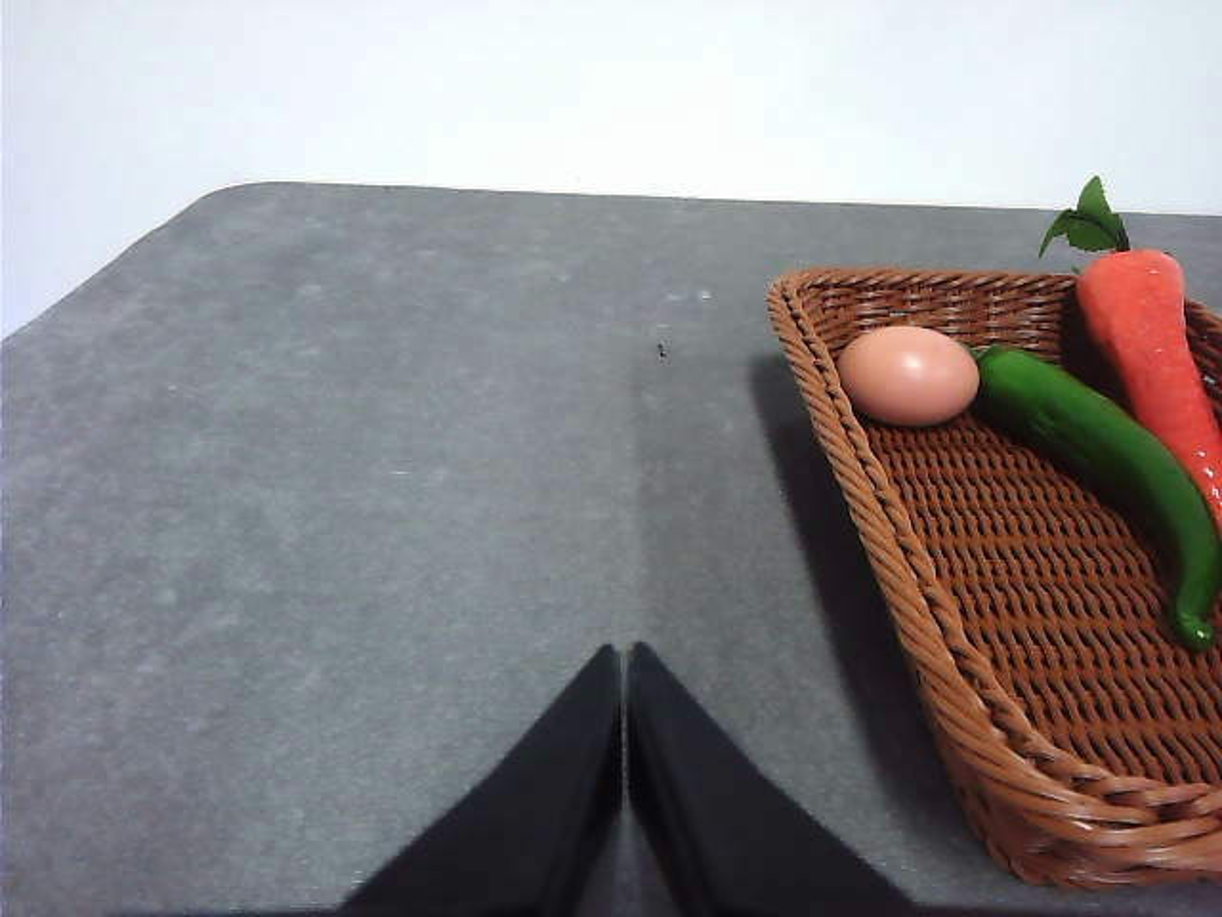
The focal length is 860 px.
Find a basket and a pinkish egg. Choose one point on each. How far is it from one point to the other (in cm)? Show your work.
Basket: pixel (917, 612), depth ≈ 22.9 cm
Pinkish egg: pixel (907, 373), depth ≈ 39.2 cm
Gap across the image ≈ 9.4 cm
Depth gap = 39.2 − 22.9 = 16.3 cm
Total distance = √(gap across the image² + depth gap²) = √(9.4² + 16.3²) = 18.8 cm
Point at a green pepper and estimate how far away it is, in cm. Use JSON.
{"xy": [1108, 461], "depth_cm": 35.5}
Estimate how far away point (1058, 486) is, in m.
0.373
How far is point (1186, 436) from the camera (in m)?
0.346
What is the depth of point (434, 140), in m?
0.722
